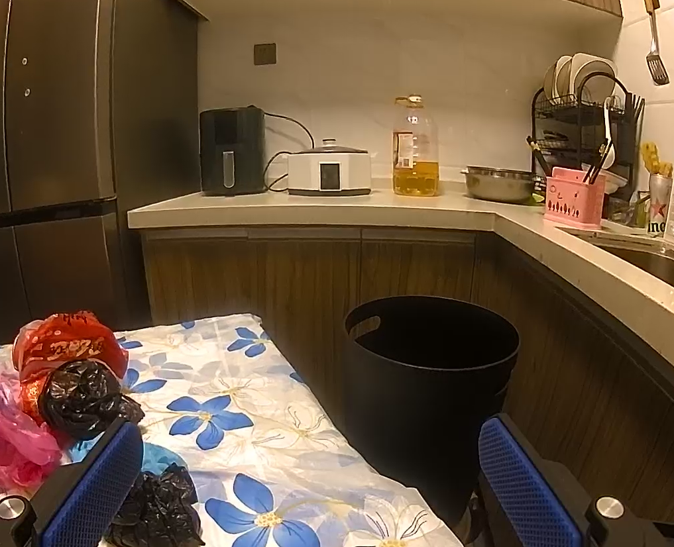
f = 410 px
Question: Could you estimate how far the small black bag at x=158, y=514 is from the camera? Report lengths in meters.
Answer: Around 0.238 meters.

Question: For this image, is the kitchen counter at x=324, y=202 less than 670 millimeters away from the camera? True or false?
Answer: false

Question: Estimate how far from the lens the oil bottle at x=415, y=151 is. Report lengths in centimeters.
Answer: It's 126.8 centimeters away.

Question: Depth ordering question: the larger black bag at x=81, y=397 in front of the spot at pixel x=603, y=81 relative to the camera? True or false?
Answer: true

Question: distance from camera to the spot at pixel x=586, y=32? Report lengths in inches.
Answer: Its depth is about 47.5 inches.

